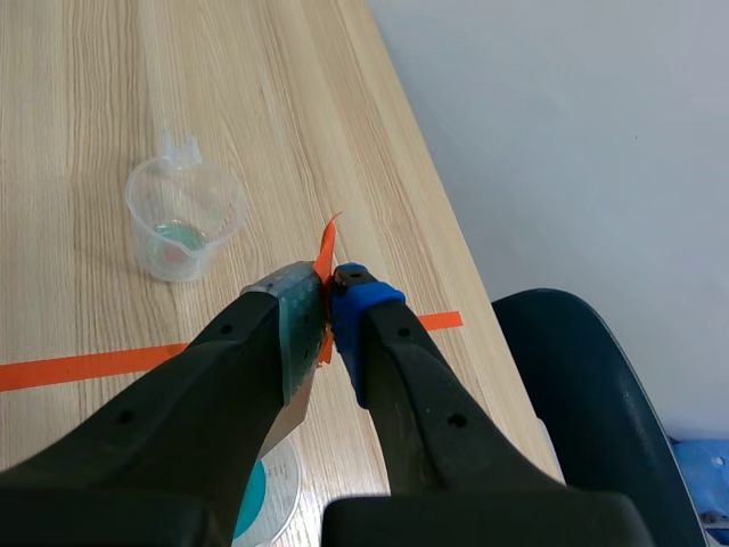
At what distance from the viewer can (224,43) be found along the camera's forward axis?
595 millimetres

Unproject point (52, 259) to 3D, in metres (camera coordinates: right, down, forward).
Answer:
(-0.273, -0.010, 0.378)

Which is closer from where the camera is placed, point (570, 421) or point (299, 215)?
point (299, 215)

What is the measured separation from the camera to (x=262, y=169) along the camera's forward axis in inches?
20.87

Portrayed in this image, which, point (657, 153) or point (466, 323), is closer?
point (466, 323)

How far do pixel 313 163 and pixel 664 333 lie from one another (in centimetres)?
119.2

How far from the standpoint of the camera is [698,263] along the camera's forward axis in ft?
3.46

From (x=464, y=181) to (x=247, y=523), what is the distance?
35.63 inches

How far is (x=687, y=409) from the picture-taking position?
1521 mm

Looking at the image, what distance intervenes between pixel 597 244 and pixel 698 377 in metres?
0.67

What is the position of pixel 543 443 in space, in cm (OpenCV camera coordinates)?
(21.2, 21.2, 54.2)

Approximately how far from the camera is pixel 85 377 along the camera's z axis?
0.35m

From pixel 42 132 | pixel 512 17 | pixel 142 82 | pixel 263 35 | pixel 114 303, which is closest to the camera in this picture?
pixel 114 303

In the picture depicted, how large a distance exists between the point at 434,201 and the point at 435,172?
0.06 m

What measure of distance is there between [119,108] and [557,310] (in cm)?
58.3

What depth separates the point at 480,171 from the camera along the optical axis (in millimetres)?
1048

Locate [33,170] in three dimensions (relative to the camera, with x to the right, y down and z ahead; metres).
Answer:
(-0.311, -0.093, 0.405)

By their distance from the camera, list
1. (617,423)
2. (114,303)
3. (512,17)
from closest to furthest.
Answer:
(114,303) → (617,423) → (512,17)

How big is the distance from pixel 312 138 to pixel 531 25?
1.610 feet

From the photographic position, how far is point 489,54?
84.5 centimetres

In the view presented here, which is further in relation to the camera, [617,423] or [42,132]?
[617,423]

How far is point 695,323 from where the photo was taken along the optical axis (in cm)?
120.5

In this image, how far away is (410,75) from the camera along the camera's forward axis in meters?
0.92
